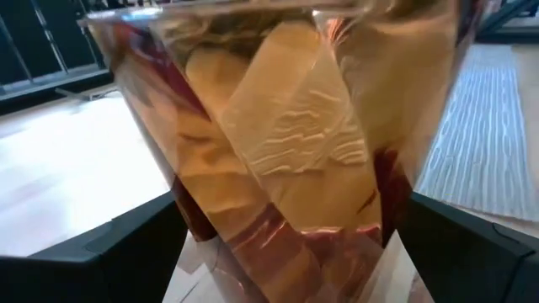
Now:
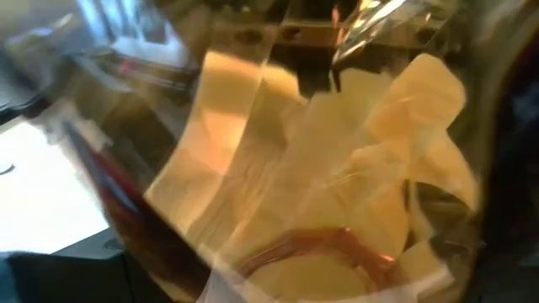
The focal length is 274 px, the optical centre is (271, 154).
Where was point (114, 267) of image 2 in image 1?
on the gripper
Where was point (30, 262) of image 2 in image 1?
on the gripper
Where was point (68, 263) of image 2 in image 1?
on the gripper
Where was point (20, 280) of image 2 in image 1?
on the gripper
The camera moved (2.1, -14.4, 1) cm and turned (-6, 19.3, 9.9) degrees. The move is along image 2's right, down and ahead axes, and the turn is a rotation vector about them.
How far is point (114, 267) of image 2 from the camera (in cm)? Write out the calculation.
In image 1: it moves with the camera, so can't triangulate
Estimated depth ≈ 5.5 cm
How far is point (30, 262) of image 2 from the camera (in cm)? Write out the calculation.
In image 1: it moves with the camera, so can't triangulate
Estimated depth ≈ 3.8 cm
